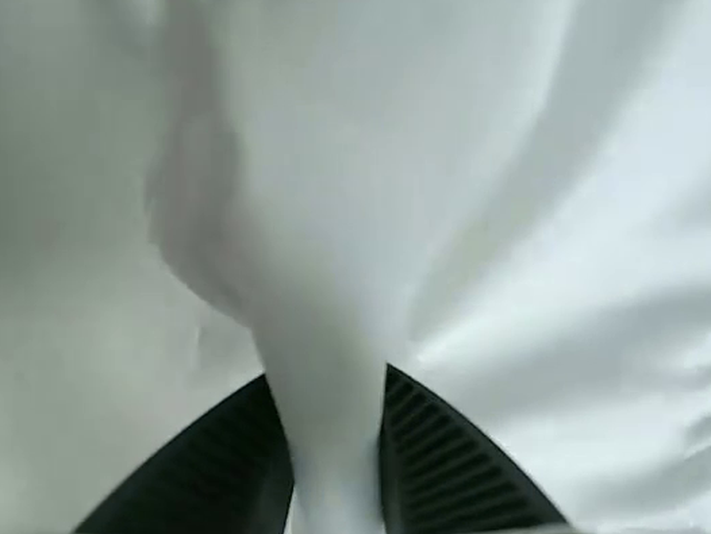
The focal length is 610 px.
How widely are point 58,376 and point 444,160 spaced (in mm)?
111

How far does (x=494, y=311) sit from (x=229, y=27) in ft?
0.289

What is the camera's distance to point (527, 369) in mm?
157

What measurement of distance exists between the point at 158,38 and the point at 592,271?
0.365 ft

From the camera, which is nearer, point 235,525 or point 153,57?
point 235,525

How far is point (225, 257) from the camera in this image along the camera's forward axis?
0.139 m

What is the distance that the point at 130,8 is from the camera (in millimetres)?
123

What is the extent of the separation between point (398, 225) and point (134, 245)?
6.1 cm

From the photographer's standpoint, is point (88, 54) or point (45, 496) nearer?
point (88, 54)

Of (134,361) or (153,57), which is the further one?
(134,361)

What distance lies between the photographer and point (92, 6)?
0.122 metres

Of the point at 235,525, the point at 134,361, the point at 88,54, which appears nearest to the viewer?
the point at 235,525

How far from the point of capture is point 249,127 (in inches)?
5.12

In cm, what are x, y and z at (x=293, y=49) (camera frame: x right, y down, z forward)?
(-1.2, -4.4, 12.6)

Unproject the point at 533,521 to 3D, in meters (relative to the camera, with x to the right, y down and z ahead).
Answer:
(0.025, 0.035, 0.084)

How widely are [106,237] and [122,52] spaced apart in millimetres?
41

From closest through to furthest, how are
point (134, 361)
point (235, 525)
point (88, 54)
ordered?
point (235, 525) < point (88, 54) < point (134, 361)

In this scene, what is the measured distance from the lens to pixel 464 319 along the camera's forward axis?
151mm

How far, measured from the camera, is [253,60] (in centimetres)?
12.7

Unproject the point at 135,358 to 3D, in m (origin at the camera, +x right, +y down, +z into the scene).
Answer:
(-0.055, 0.023, 0.155)

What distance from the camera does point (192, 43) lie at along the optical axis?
0.126 metres

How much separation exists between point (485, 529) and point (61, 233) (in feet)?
0.369

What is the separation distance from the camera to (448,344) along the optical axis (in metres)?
0.152
